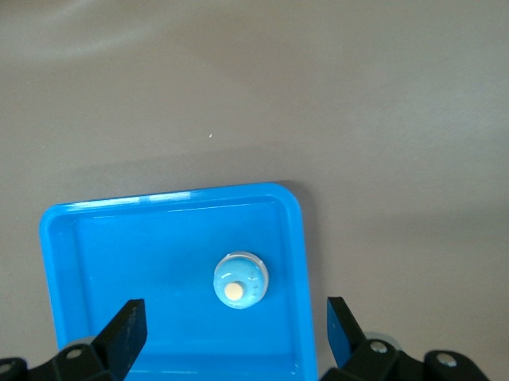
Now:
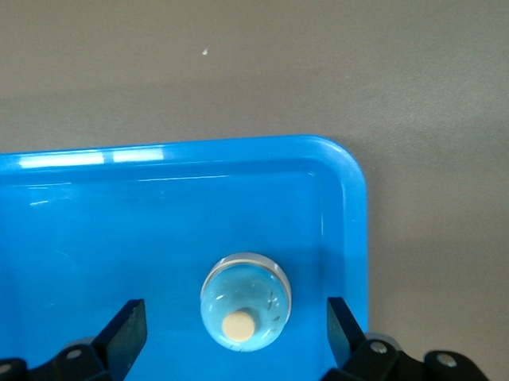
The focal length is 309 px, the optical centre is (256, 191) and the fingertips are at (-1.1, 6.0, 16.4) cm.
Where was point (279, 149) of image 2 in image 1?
[252, 192]
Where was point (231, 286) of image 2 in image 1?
[229, 269]
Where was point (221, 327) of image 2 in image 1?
[224, 292]
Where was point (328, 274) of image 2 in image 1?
[287, 262]
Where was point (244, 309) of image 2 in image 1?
[236, 282]
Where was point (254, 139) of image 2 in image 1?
[238, 187]
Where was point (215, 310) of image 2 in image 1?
[220, 283]
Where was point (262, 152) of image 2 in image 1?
[243, 193]
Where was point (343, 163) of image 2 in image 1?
[288, 198]
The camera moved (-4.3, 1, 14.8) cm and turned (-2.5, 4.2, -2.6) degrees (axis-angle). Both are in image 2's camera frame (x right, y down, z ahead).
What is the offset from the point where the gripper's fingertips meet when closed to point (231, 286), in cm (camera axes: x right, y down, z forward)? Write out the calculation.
In image 1: (229, 269)
Lens distortion: small
With the camera's turn undone = (229, 269) rotated by (2.5, -4.2, 2.6) degrees = (203, 254)
Parallax in y = 254 − 286 = -32 px
Pixels from centre = 254 − 191 = 63 px
Depth = (focal length × move down − pixels from centre × move ahead) / parallax = (309 × 1 − 63 × 14.8) / (-32) = (309 − 932.4) / (-32) = -623.4 / (-32) = 19.5 cm
Right of the camera = (x − centre x) × depth / focal length = (231 − 256) × 19.5 / 309 = -1.6 cm
Down from the camera = (y − centre y) × depth / focal length = (286 − 191) × 19.5 / 309 = 6.0 cm
From the fingertips = (right, down, depth) − fingertips = (-1.6, 6.0, 19.5) − (-1.1, 6.0, 16.4) = (-0.5, 0.0, 3.1) cm
Between the fingers? no
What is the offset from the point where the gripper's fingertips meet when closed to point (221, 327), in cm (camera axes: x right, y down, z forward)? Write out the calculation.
In image 1: (224, 292)
Lens distortion: small
With the camera's turn undone = (224, 292) rotated by (2.5, -4.2, 2.6) degrees = (197, 276)
Parallax in y = 276 − 327 = -51 px
Pixels from centre = 276 − 191 = 85 px
Depth = (focal length × move down − pixels from centre × move ahead) / parallax = (309 × 1 − 85 × 14.8) / (-51) = (309 − 1258) / (-51) = -949 / (-51) = 18.6 cm
Right of the camera = (x − centre x) × depth / focal length = (221 − 256) × 18.6 / 309 = -2.1 cm
Down from the camera = (y − centre y) × depth / focal length = (327 − 191) × 18.6 / 309 = 8.2 cm
From the fingertips = (right, down, depth) − fingertips = (-2.1, 8.2, 18.6) − (-1.1, 6.0, 16.4) = (-1.0, 2.2, 2.2) cm
Between the fingers? no
